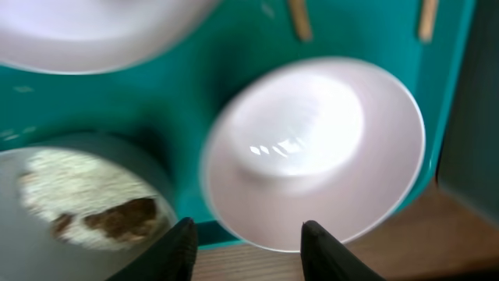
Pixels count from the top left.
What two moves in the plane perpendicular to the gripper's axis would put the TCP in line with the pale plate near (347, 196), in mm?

right by 65 mm, down by 33 mm

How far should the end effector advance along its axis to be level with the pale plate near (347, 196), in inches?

approx. 2.5 in

